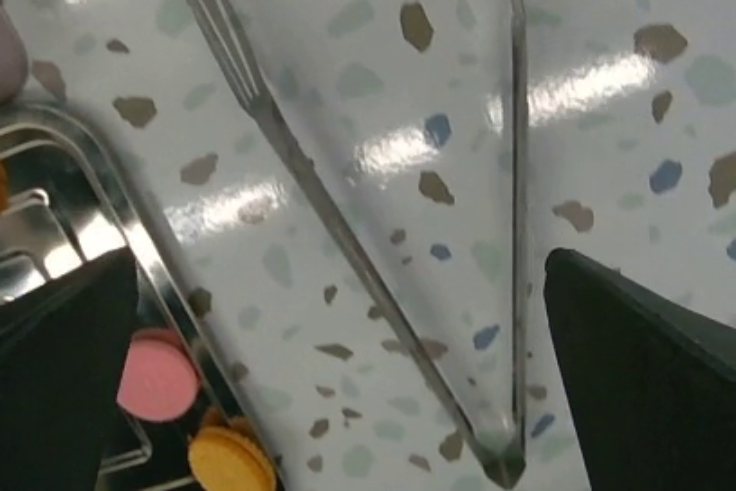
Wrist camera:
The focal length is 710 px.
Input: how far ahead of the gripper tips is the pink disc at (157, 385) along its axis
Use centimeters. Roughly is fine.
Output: 7 centimeters
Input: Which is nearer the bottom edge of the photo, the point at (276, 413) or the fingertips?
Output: the point at (276, 413)
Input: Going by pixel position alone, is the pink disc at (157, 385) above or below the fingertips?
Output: below
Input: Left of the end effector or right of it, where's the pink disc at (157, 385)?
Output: left
